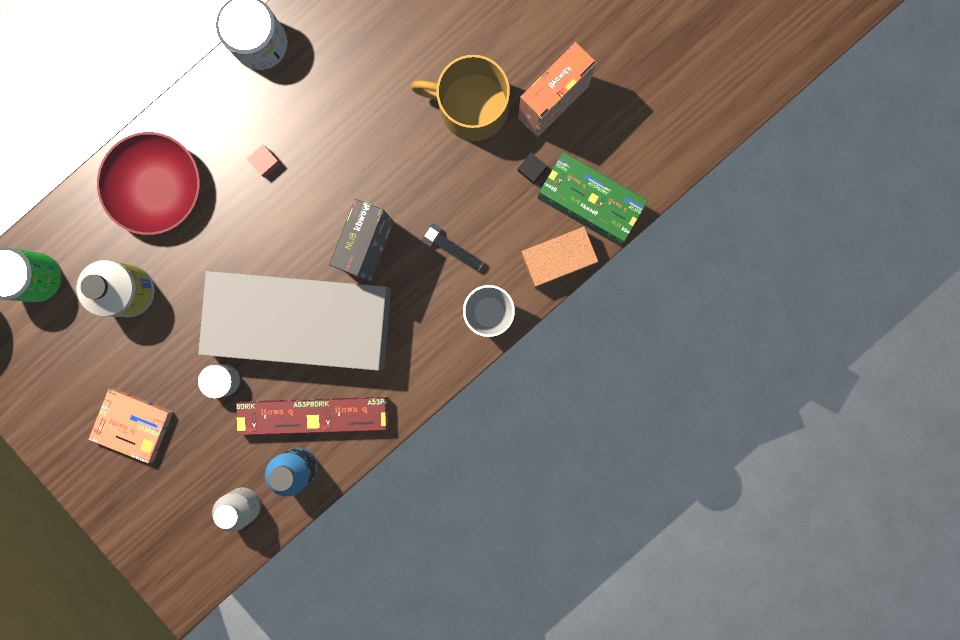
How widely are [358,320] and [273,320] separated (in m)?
0.108

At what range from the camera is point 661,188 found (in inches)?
70.16

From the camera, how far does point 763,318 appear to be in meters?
2.610

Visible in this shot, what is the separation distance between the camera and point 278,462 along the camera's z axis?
1.670 meters

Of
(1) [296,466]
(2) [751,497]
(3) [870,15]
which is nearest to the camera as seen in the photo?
(1) [296,466]

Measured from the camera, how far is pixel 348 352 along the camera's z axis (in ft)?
5.588

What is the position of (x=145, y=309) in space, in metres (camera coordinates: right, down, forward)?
(-0.445, -0.014, 1.782)

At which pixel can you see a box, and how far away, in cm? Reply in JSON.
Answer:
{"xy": [294, 320], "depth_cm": 170.5}

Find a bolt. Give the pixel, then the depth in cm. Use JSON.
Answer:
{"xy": [449, 246], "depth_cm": 176.7}

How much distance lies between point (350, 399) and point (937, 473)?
1.372 meters

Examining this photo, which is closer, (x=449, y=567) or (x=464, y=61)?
(x=464, y=61)

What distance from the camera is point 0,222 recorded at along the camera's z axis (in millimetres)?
2632

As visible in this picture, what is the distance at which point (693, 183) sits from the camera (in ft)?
5.845

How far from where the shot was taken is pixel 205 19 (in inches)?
103.62

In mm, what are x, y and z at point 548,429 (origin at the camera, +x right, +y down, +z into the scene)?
(133, 213, 2613)

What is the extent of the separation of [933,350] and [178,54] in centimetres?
158.3

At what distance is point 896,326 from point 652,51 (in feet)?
3.517

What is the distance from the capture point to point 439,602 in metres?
2.611

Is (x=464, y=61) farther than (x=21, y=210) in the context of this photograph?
No
